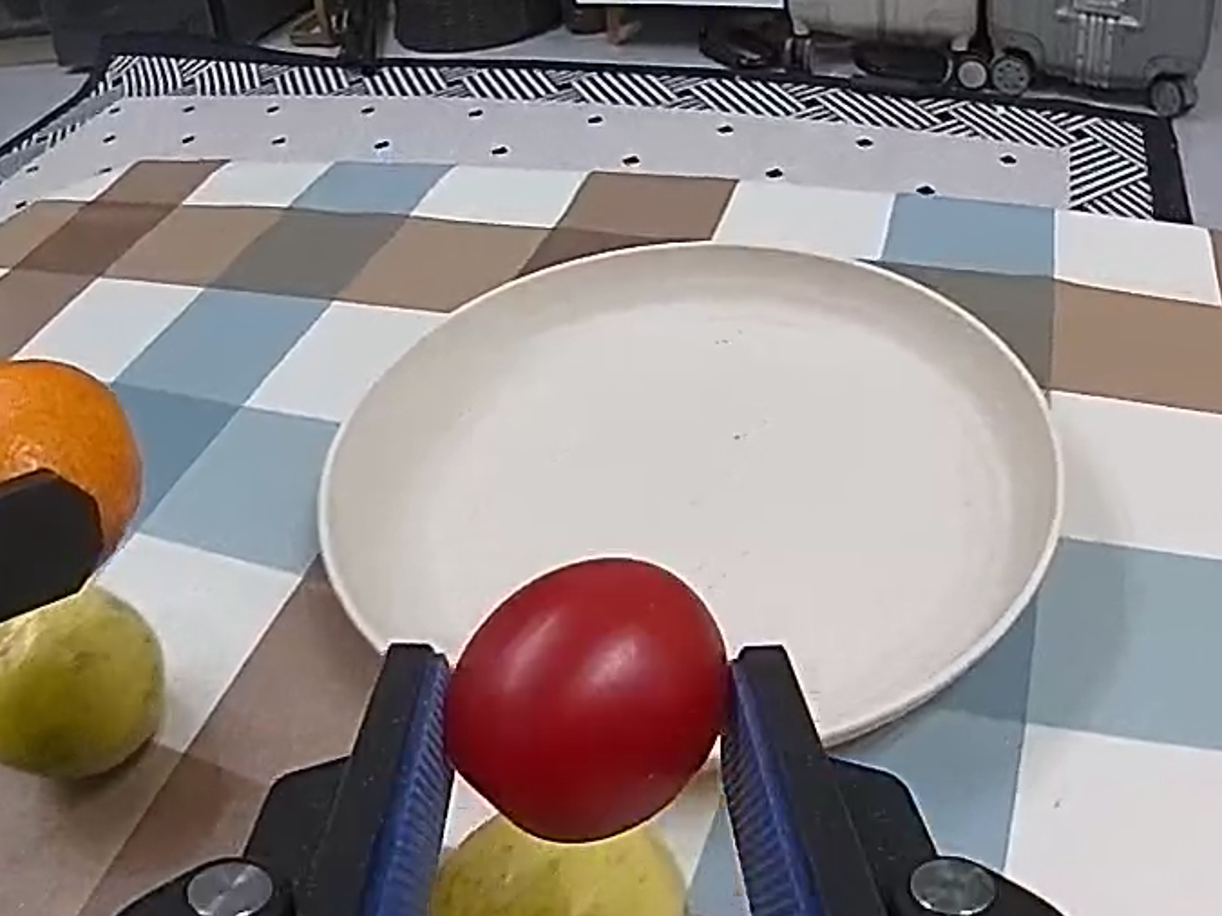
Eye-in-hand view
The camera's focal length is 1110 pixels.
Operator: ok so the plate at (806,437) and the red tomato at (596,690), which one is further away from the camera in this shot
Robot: the plate
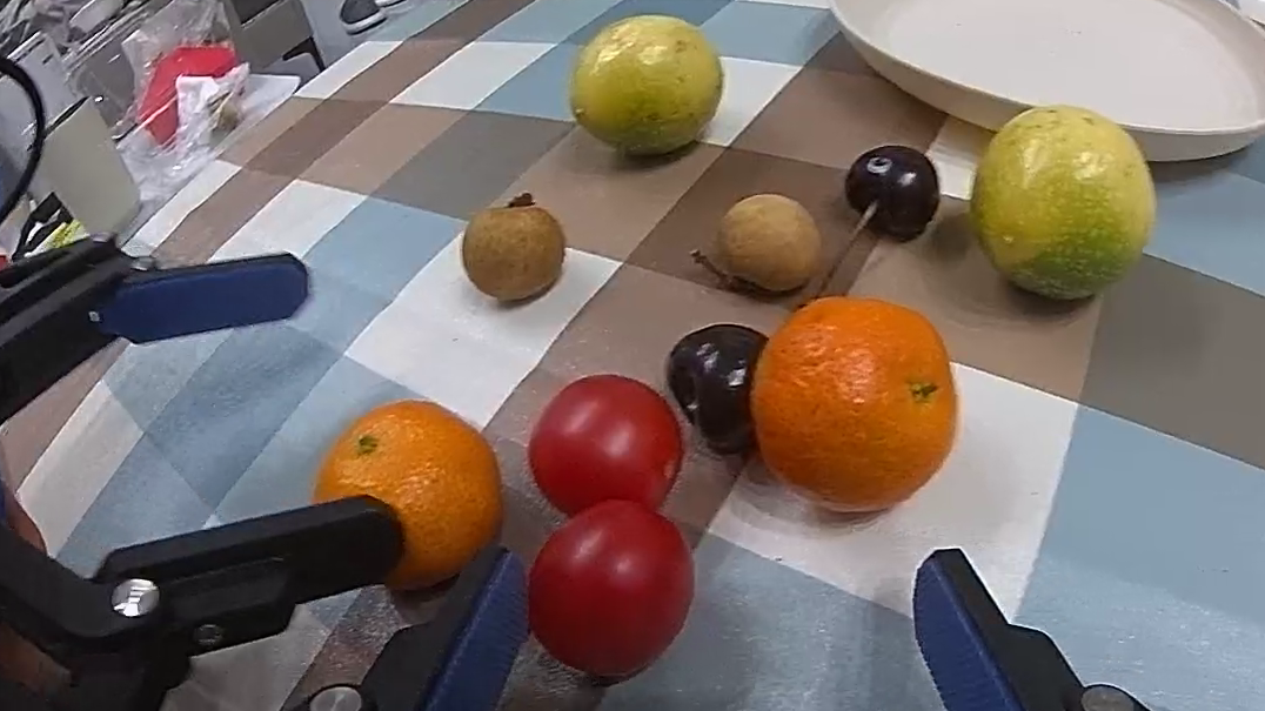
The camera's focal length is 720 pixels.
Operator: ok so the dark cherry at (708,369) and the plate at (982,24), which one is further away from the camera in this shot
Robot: the plate
